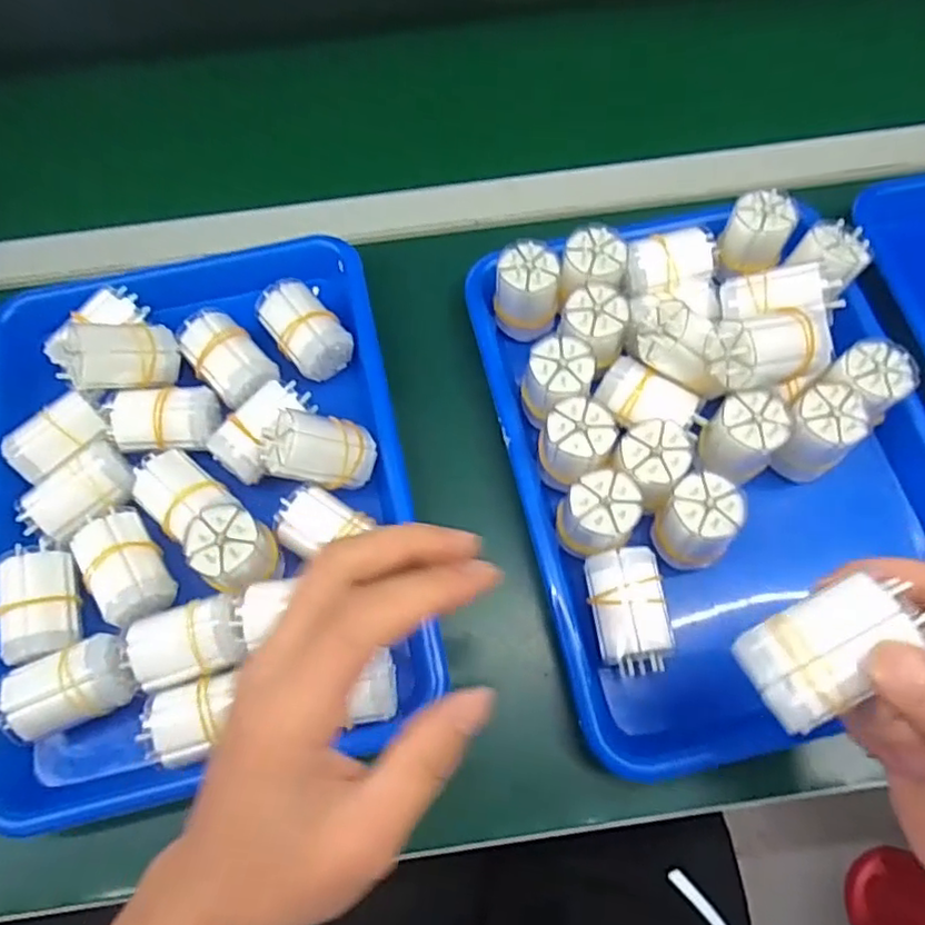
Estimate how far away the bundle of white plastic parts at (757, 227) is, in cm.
43.9
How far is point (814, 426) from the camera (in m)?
0.379
